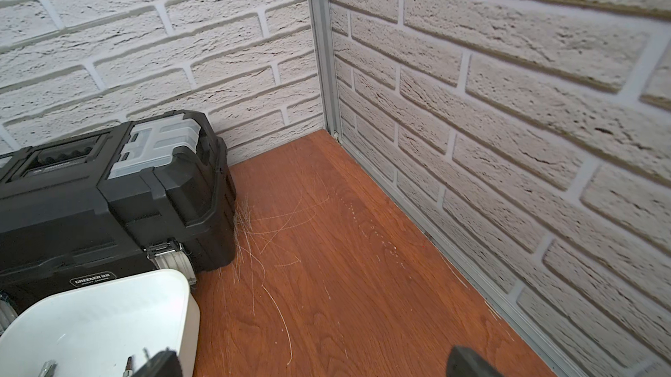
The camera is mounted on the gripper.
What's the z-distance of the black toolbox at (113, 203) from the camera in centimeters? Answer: roughly 34.0 cm
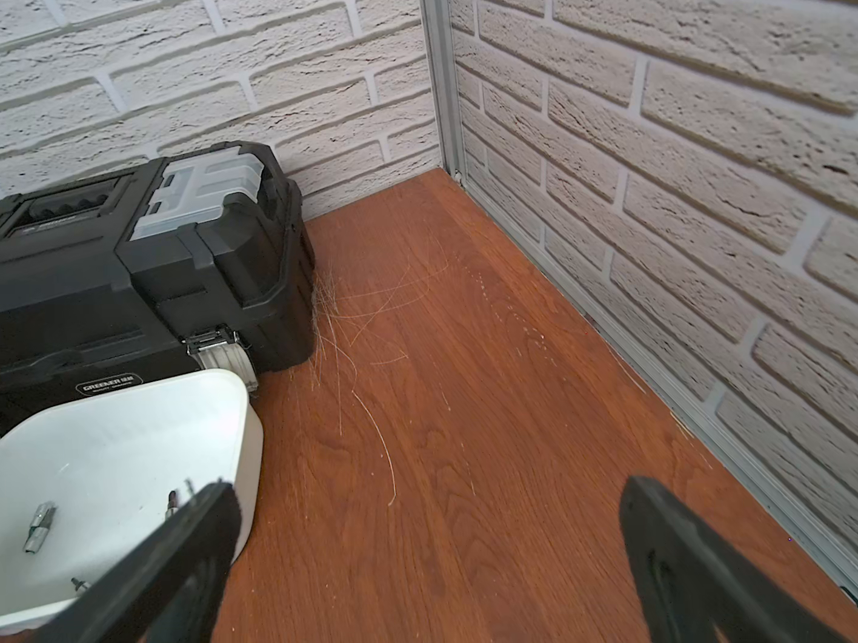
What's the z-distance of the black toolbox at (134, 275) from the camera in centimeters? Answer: roughly 34.0 cm
